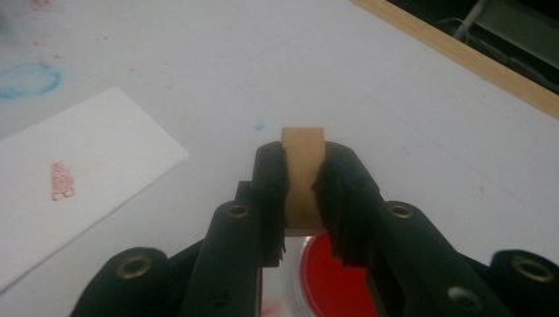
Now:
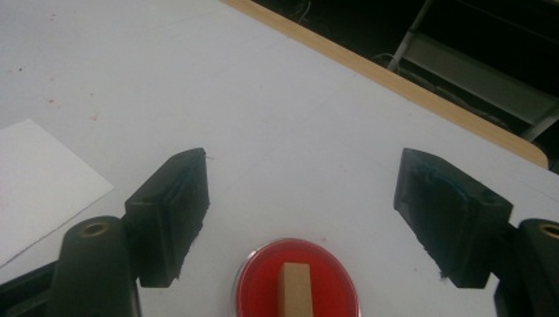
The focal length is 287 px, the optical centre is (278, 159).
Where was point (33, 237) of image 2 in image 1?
[127, 194]
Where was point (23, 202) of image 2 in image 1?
[117, 163]
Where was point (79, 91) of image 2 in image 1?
[155, 60]
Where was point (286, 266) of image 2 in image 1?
hidden
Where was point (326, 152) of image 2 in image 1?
[389, 133]
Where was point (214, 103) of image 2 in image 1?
[278, 76]
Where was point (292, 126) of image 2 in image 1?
[355, 103]
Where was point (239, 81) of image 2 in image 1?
[303, 53]
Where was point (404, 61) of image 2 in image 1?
[475, 27]
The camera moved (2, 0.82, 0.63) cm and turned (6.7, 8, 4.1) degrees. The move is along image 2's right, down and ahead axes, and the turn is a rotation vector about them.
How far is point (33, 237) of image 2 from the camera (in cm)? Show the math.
Match in image 1: (127, 194)
Lens distortion: small
Corrected for the turn = (127, 194) rotated by (-6.7, -8, -4.1) degrees = (71, 247)
Disparity in x = 71 - 33 = 38 px
Pixels from centre = 71 - 278 = -207 px
Depth = (focal length * move right - pixels from centre * move ahead) / disparity = (287 * 2 - (-207) * 0.63) / 38 = (574 - (-130.41)) / 38 = 704.41 / 38 = 18.5 cm
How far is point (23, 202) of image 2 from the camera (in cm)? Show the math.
Match in image 1: (117, 163)
Lens distortion: small
Corrected for the turn = (117, 163) rotated by (-6.7, -8, -4.1) degrees = (59, 213)
Disparity in x = 59 - 23 = 36 px
Pixels from centre = 59 - 278 = -219 px
Depth = (focal length * move right - pixels from centre * move ahead) / disparity = (287 * 2 - (-219) * 0.63) / 36 = (574 - (-137.97)) / 36 = 711.97 / 36 = 19.8 cm
